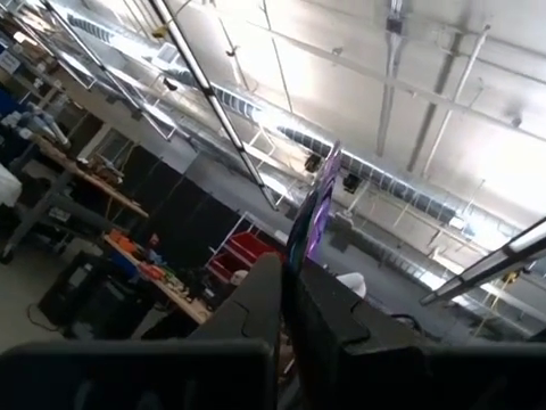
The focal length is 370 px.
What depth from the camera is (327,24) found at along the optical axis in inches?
113.54

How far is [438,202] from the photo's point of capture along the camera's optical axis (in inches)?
136.97

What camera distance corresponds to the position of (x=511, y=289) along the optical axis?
3.80 meters

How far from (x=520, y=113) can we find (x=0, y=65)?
557.5 cm

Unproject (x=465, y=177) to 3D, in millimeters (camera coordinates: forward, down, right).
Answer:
(3337, -245, 1696)

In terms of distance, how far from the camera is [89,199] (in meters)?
3.64

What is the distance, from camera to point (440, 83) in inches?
105.87

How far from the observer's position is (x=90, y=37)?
5.07 metres

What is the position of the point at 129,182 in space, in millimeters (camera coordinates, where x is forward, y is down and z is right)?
(4431, -272, -1770)

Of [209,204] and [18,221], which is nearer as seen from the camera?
[18,221]

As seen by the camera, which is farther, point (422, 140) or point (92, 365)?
point (422, 140)

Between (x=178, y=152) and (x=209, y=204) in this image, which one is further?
(x=178, y=152)

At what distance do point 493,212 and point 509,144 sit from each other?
3.049 feet

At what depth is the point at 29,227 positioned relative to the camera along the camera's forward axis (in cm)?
312.8

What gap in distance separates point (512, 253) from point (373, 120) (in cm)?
162.9

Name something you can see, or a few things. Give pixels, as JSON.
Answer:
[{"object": "slim blue-purple spoon", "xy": [322, 199]}]

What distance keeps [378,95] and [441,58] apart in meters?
0.71

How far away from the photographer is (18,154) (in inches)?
130.20
